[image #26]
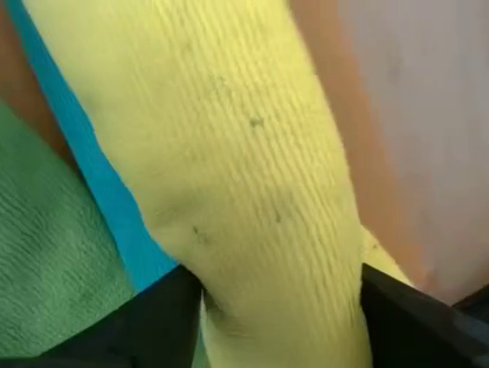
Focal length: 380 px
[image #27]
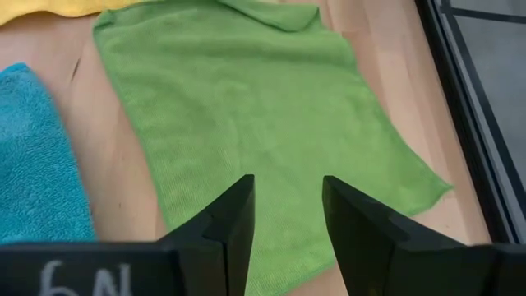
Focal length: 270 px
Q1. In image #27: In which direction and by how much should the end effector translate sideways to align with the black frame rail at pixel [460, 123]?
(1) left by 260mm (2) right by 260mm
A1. (2) right by 260mm

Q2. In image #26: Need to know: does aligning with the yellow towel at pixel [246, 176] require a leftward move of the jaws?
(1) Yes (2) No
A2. (1) Yes

